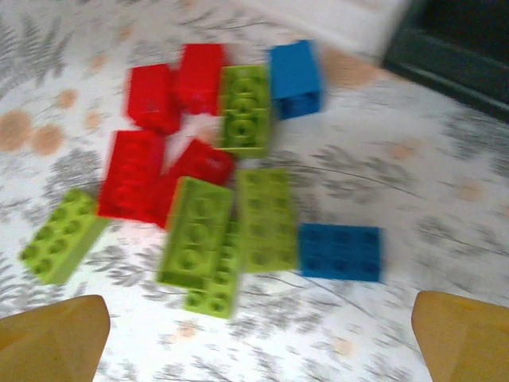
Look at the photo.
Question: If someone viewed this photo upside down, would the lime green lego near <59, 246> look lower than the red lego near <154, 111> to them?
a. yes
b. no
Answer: b. no

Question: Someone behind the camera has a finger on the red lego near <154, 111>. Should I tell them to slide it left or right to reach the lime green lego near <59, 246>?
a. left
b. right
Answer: a. left

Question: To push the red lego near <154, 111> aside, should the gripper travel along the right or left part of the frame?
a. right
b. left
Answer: b. left

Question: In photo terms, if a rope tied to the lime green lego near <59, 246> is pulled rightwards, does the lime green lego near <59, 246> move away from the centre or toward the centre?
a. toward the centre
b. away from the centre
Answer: a. toward the centre

